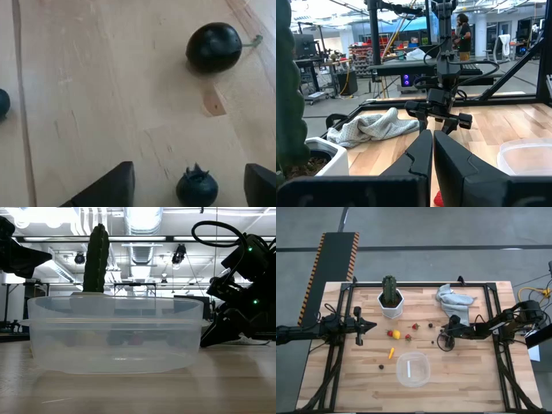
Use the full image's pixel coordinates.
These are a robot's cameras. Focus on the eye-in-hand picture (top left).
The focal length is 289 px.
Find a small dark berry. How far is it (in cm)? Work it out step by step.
Location: (197, 188)
Opposite edges: (180, 178), (215, 200)
Span in the image = sqrt((215 - 180)^2 + (200 - 178)^2) = 41 px
Real span ≈ 1.5 cm
Distance = focal length * real span / span in the image = 289 * 1.5 / 41 = 10.6 cm
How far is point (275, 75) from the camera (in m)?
0.154
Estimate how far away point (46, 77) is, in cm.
13.0
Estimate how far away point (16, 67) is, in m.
0.130
